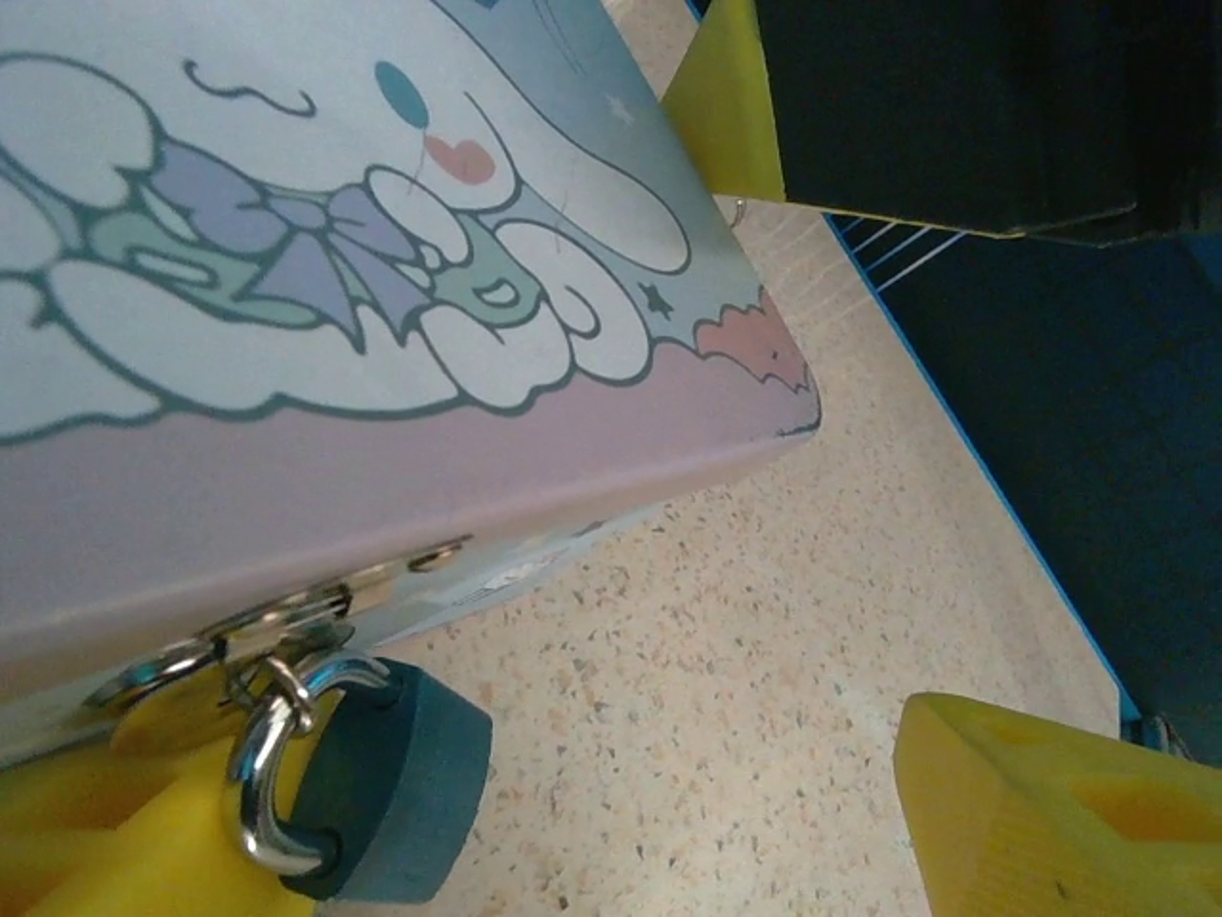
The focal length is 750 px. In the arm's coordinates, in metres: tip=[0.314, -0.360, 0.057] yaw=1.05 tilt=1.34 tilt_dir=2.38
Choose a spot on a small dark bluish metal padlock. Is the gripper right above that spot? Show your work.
Small dark bluish metal padlock: at (396, 772)
Spot straight below the gripper: (419, 816)
Offset right in the image ≈ -0.024 m
Offset up in the image ≈ -0.009 m, ignoring height (the point only appears above the landing spot because of the viewpoint)
Image right, in the arm's axes = (cos(yaw), sin(yaw)) = (cos(1.05), sin(1.05)) = (0.498, 0.867)
Image up, in the arm's axes = (-sin(yaw), cos(yaw)) = (-0.867, 0.498)
Move = offset right × image right + offset up × image up = -0.024 × (0.498, 0.867) + (-0.009) × (-0.867, 0.498) = (-0.004, -0.025) m
New position = tip + move = (0.314, -0.360) + (-0.004, -0.025) = (0.310, -0.385) m
Length of the move = √((-0.004)² + (-0.025)²) = 0.025 m
Lined up (within 0.02 m)? 0.025 ≥ 0.02, so no
